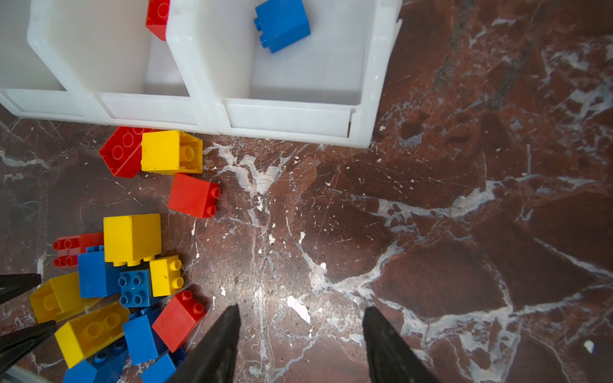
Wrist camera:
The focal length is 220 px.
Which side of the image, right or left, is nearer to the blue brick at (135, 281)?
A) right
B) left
B

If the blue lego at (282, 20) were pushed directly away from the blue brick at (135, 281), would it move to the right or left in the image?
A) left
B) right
B

